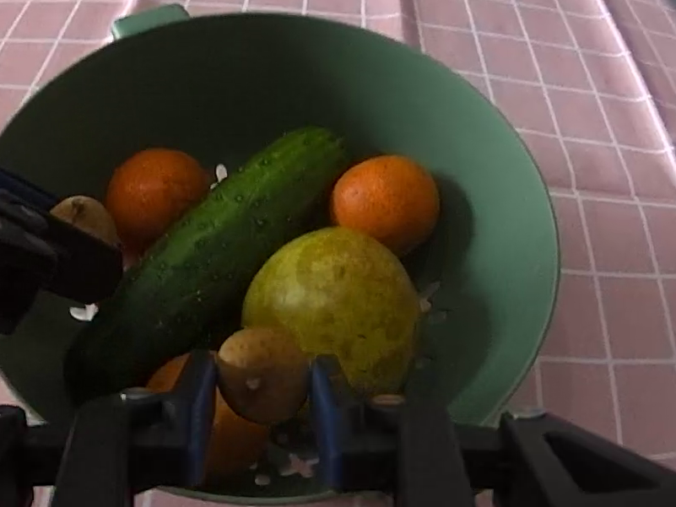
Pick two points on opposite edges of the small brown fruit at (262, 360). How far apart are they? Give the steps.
Actual size ≈ 2.2 cm
Edge pixels: (256, 424), (266, 326)
Size in the image = √((266 − 256)² + (424 − 326)²) = 99 px
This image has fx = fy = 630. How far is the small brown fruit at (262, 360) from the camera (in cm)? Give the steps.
Depth = focal length × actual size ÷ size in the image = 630 × 2.2 ÷ 99 = 14.0 cm
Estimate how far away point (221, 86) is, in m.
0.272
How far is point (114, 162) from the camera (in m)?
0.264
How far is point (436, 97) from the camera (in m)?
0.247
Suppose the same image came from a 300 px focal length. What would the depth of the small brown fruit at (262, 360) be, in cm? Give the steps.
Depth = focal length × actual size ÷ size in the image = 300 × 2.2 ÷ 99 = 6.7 cm
